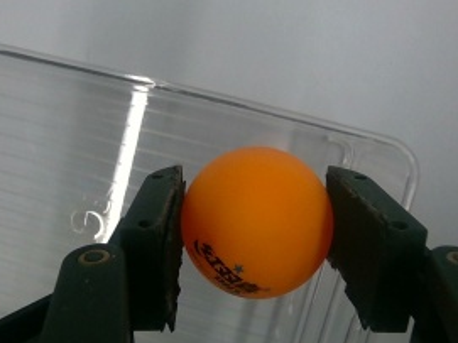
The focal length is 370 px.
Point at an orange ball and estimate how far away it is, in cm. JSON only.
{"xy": [256, 222], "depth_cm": 7.5}
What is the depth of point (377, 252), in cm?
6.7
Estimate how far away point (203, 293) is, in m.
0.205
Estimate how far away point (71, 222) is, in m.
0.209
